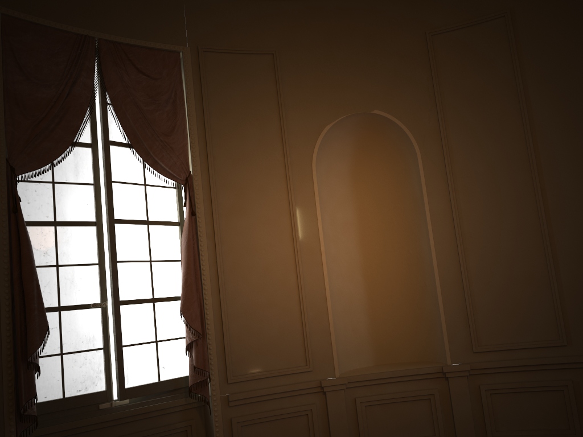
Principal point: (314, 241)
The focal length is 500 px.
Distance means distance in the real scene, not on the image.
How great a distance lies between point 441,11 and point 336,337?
9.94ft

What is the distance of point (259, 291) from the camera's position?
13.6ft

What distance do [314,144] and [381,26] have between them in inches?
49.6

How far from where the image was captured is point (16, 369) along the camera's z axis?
10.6 ft

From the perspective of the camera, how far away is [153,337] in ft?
12.8

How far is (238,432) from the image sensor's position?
3.91 metres

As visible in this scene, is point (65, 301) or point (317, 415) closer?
point (65, 301)

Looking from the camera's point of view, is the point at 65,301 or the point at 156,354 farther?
the point at 156,354

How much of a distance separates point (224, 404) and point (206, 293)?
87 centimetres

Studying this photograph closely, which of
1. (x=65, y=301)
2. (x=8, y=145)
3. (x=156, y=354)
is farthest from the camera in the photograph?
(x=156, y=354)

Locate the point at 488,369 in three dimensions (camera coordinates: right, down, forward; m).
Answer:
(1.40, 1.04, 4.09)

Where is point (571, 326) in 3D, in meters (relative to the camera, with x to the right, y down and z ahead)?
(2.00, 0.66, 3.93)

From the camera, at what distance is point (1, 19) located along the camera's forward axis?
3.48m

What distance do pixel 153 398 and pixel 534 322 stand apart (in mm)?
3053

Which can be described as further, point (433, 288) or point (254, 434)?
point (433, 288)

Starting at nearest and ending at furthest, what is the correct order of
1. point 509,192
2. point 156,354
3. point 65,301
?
point 65,301 < point 156,354 < point 509,192

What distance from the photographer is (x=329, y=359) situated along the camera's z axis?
13.7ft

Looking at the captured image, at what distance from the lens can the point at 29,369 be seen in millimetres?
3134

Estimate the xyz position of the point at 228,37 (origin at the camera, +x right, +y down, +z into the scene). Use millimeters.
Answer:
(-753, -1787, 4408)

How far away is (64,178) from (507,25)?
12.4ft

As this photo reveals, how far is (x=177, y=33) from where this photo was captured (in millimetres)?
4244

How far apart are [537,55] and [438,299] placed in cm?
217

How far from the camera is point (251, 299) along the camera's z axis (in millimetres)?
4122
